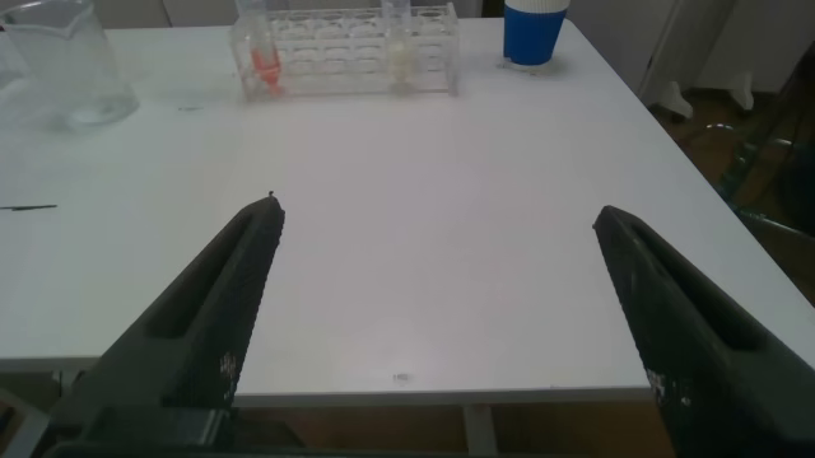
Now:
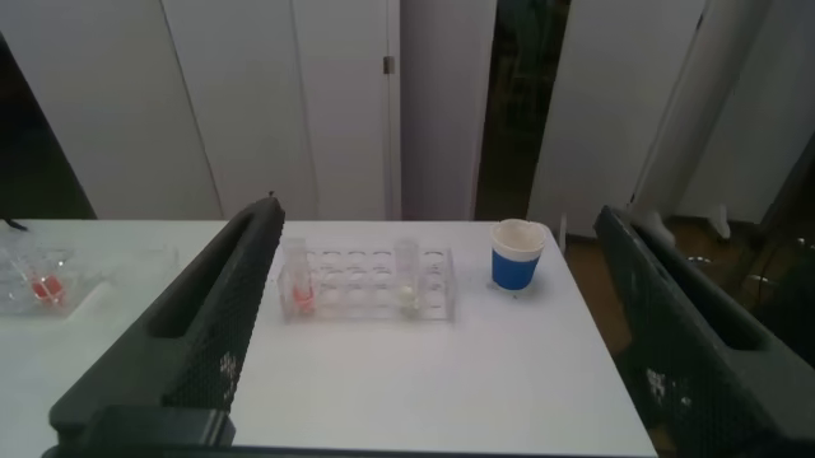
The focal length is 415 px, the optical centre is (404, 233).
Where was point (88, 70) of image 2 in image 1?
out of view
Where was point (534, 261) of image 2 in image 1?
[558, 16]
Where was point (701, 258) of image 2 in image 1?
[721, 125]
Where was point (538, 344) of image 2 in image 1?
[563, 110]
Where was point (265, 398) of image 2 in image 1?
[218, 164]
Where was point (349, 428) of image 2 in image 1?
[325, 186]
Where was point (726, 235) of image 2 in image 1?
[748, 107]
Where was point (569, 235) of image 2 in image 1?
hidden
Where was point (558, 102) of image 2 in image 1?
out of view
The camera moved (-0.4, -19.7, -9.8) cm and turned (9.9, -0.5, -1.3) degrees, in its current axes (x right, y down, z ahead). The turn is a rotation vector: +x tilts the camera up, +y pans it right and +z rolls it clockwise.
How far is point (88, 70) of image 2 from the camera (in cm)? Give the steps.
Same point in image 1: out of view, so can't triangulate
Depth by eye ≈ 121.0 cm
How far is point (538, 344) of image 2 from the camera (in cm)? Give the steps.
Same point in image 1: (563, 110)
Lens distortion: small
Corrected for the turn = (563, 110) rotated by (-9.9, 0.5, 1.3) degrees = (564, 188)
Parallax in y = 188 - 344 = -156 px
Pixels from centre = 188 - 233 = -45 px
Depth = (focal length × move down - pixels from centre × move ahead) / parallax = (415 × (-19.7) - (-45) × (-9.8)) / (-156) = (-8175.5 - 441) / (-156) = -8616.5 / (-156) = 55.2 cm
